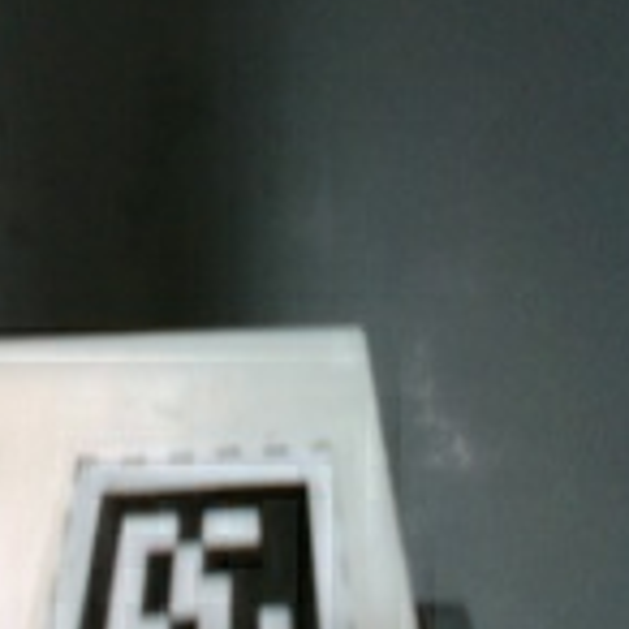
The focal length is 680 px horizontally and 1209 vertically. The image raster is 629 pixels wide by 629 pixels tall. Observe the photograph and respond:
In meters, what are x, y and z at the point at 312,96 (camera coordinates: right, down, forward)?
(0.000, -0.023, 0.125)

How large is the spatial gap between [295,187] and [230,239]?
1.4 cm

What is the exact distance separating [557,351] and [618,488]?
26 mm

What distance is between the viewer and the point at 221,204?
0.420ft

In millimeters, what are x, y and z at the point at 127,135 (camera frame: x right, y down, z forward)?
(-34, -18, 123)

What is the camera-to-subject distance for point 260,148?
12.6cm

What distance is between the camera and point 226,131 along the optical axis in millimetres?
125

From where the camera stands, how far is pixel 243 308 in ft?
0.438

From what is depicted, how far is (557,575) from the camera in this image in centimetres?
15.9

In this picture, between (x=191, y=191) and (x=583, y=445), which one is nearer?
(x=191, y=191)

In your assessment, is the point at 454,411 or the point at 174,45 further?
the point at 454,411

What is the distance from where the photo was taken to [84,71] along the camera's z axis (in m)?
0.119

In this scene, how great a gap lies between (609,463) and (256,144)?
3.41 inches

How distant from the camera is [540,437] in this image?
0.149 metres

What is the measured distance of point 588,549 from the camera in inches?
6.22

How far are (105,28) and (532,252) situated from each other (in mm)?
85

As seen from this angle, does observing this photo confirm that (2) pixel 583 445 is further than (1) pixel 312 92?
Yes

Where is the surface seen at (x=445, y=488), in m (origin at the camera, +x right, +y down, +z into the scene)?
(0.028, 0.021, 0.150)

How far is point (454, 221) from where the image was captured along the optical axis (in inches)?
5.29

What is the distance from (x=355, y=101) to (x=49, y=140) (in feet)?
0.185

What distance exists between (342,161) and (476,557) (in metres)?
0.062
